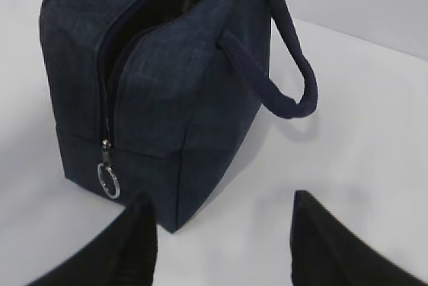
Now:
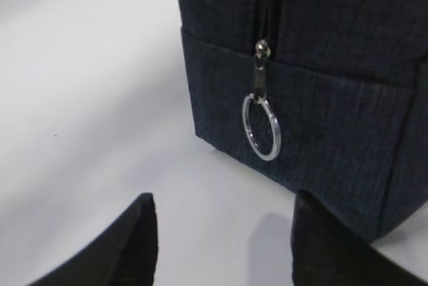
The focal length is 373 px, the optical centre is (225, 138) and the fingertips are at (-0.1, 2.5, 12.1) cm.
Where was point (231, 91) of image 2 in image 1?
[88, 160]
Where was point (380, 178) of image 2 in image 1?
[175, 199]
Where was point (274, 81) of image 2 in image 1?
[114, 157]
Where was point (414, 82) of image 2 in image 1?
[180, 159]
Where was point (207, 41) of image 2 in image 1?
[73, 136]
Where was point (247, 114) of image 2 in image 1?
[100, 174]
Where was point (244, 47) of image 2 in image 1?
[96, 141]
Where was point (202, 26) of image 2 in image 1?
[70, 128]
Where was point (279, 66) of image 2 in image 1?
[116, 151]
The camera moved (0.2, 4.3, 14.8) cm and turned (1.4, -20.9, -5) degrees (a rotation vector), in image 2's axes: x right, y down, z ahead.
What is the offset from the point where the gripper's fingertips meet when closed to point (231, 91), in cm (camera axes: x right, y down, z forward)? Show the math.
Same point in image 1: (88, 160)
Lens distortion: small
Corrected for the turn = (88, 160) rotated by (-1.4, 20.9, 5) degrees = (228, 162)
Disparity in y = 162 - 91 = 71 px
Pixels from centre = 162 - 138 = 24 px
Depth = (focal length · move down - pixels from centre · move ahead) / disparity = (373 · 4.3 - 24 · 14.8) / 71 = (1603.9 - 355.2) / 71 = 1248.7 / 71 = 17.6 cm
Right of the camera = (x - centre x) · depth / focal length = (231 - 225) · 17.6 / 373 = 0.3 cm
Down from the camera = (y - centre y) · depth / focal length = (91 - 138) · 17.6 / 373 = -2.2 cm
From the fingertips = (right, down, depth) - fingertips = (0.3, -2.2, 17.6) - (-0.1, 2.5, 12.1) = (0.4, -4.7, 5.5) cm
Is that point where the fingertips would close? no
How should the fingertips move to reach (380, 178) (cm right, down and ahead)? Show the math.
Same point in image 1: (175, 199)
Lens distortion: small
Corrected for the turn = (175, 199) rotated by (-1.4, 20.9, 5) degrees = (307, 211)
Disparity in x = 307 - 380 = -73 px
Pixels from centre = 307 - 225 = 82 px
Depth = (focal length · move right - pixels from centre · move ahead) / disparity = (373 · 0.2 - 82 · 14.8) / (-73) = (74.6 - 1213.6) / (-73) = -1139 / (-73) = 15.6 cm
Right of the camera = (x - centre x) · depth / focal length = (380 - 225) · 15.6 / 373 = 6.5 cm
Down from the camera = (y - centre y) · depth / focal length = (178 - 138) · 15.6 / 373 = 1.7 cm
From the fingertips = (right, down, depth) - fingertips = (6.5, 1.7, 15.6) - (-0.1, 2.5, 12.1) = (6.6, -0.8, 3.5) cm
Is that point where the fingertips would close? no
